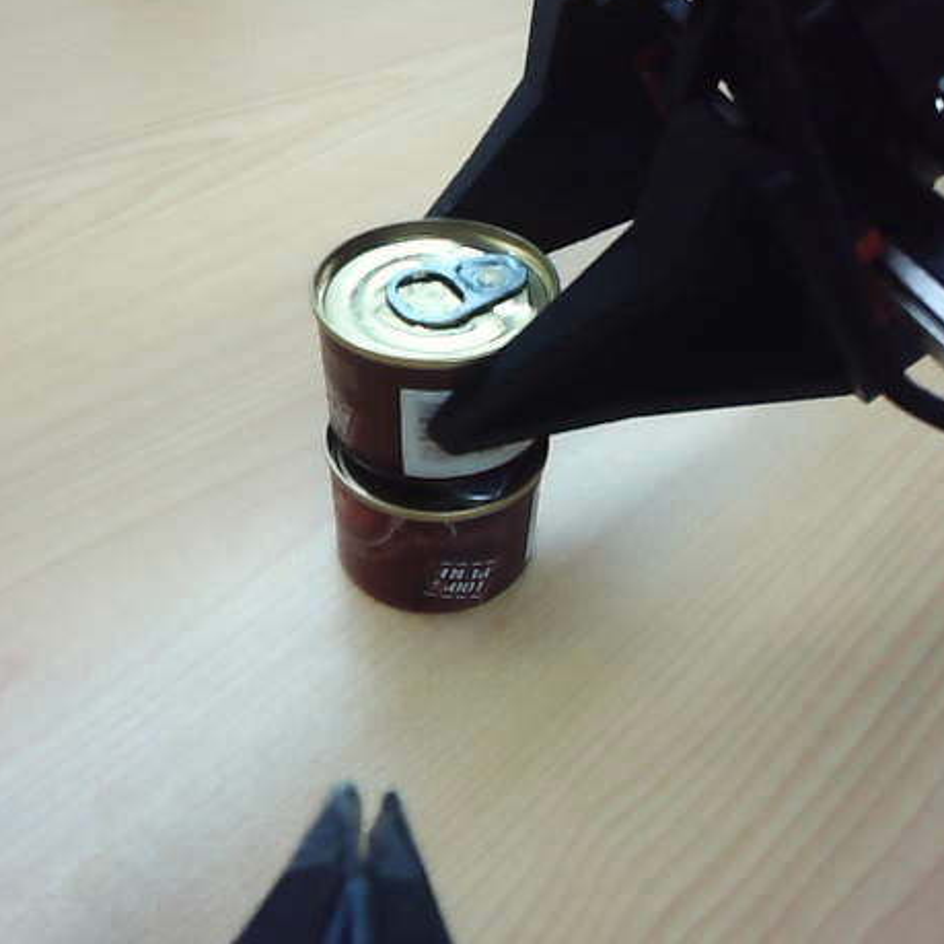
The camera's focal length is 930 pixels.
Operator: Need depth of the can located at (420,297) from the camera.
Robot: Approx. 8.1 inches
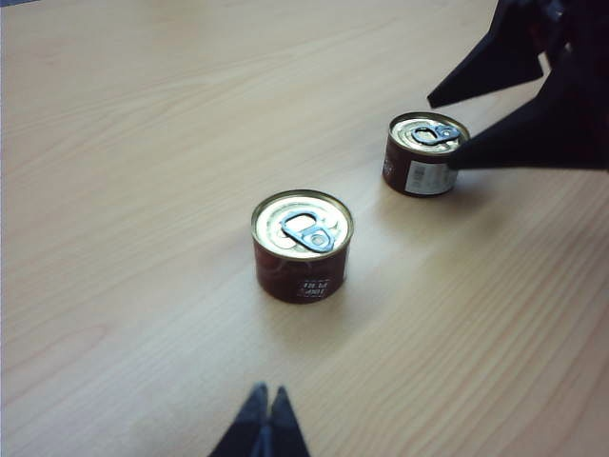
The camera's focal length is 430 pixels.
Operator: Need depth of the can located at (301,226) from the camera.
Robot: Approx. 9.0 inches
